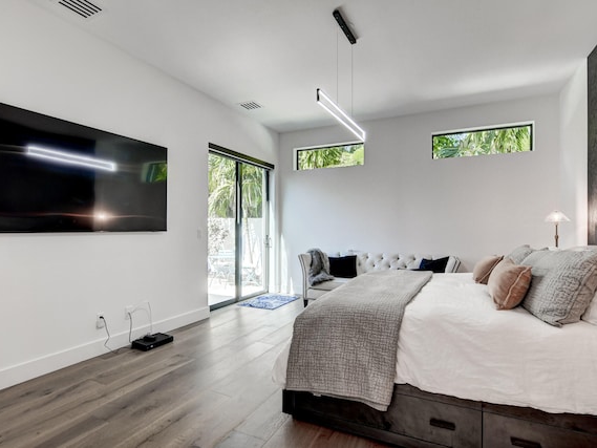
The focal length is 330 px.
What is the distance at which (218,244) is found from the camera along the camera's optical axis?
5.00m

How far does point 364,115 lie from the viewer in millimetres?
5255

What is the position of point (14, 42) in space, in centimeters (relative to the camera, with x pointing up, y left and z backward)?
(141, 220, -255)

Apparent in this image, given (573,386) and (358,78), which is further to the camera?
(358,78)

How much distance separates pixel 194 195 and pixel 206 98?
135 cm

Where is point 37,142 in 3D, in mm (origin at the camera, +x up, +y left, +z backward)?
(653, 2087, -2629)

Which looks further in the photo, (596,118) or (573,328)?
(596,118)

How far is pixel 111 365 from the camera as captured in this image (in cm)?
289

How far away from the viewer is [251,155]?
214 inches

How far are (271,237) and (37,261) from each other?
3.82 metres

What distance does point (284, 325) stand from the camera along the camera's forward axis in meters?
4.05

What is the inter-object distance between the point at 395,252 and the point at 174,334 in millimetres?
3367

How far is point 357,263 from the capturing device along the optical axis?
519 centimetres

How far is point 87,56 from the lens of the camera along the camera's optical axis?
305 cm

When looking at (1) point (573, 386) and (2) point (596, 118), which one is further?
(2) point (596, 118)

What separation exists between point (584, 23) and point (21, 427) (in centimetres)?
526

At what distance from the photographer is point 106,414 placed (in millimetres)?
2129

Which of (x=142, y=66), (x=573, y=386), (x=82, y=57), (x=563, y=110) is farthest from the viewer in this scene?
(x=563, y=110)

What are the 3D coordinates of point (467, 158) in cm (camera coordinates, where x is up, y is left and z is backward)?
(95, -246, -482)

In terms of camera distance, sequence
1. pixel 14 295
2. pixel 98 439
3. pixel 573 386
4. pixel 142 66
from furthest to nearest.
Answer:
pixel 142 66 > pixel 14 295 > pixel 98 439 > pixel 573 386

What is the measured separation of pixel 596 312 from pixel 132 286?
373 centimetres

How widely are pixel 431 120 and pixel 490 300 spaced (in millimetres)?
3608

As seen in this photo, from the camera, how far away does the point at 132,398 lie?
2.34 m
